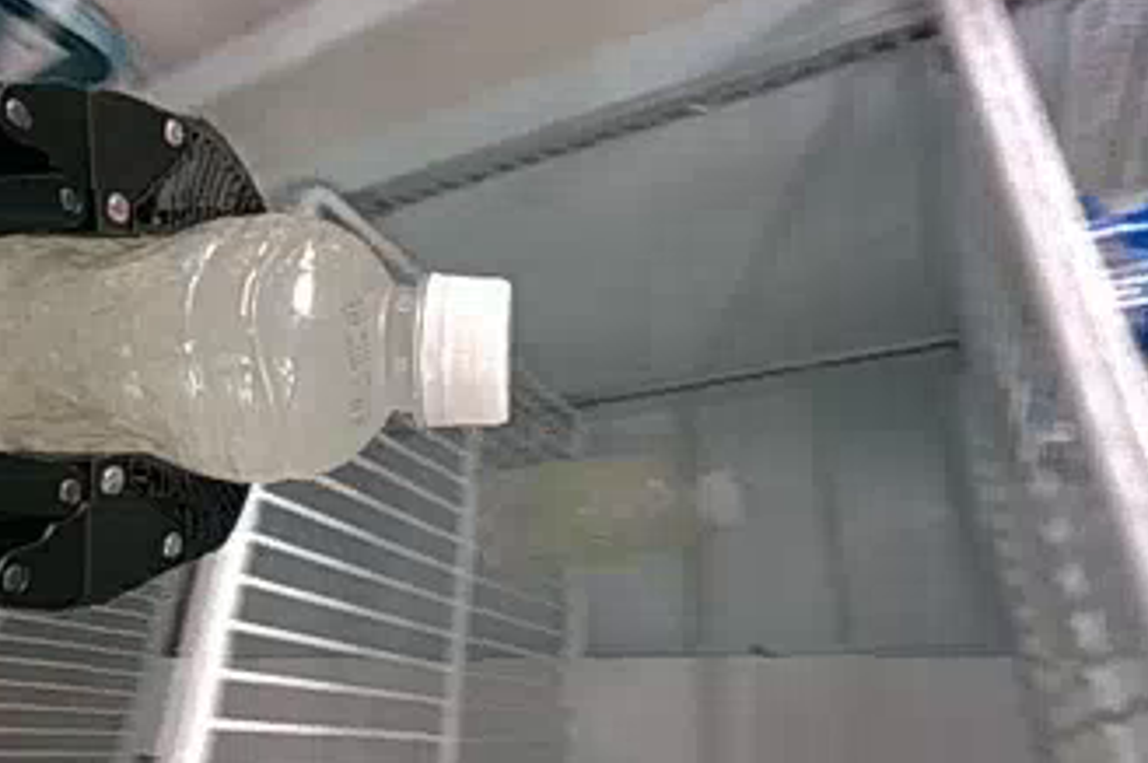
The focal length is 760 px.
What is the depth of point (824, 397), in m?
0.559
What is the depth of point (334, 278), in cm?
14.5
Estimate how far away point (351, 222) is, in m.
0.393
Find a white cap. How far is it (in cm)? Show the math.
Pixel: (463, 299)
Edge pixels: (465, 278), (465, 425)
Apparent span = 425 - 278 = 147 px
Actual span: about 3.0 cm
Distance from the camera = focal length * actual span / apparent span = 760 * 3.0 / 147 = 15.5 cm
